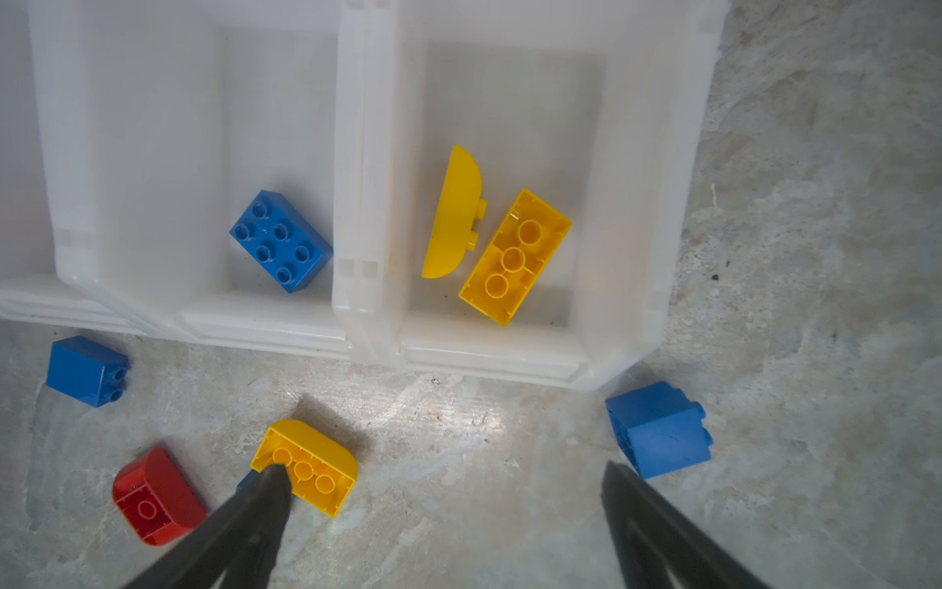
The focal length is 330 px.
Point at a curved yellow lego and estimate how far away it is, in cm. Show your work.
Position in the image: (462, 207)
Opposite edges: (436, 210), (474, 220)
Span in pixels = √((474 - 436)² + (220 - 210)²) = 39 px
Real span ≈ 2.0 cm
Depth = focal length × real span / span in pixels = 330 × 2.0 / 39 = 16.9 cm
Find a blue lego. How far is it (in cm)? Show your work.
Position in the image: (273, 231)
Opposite edges: (259, 262), (303, 218)
Span in pixels = √((303 - 259)² + (262 - 218)²) = 62 px
Real span ≈ 3.5 cm
Depth = focal length × real span / span in pixels = 330 × 3.5 / 62 = 18.6 cm
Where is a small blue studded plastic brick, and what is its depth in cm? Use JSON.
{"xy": [86, 375], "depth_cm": 22.0}
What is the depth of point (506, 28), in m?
0.169
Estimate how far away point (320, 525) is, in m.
0.245
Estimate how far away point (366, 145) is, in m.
0.124
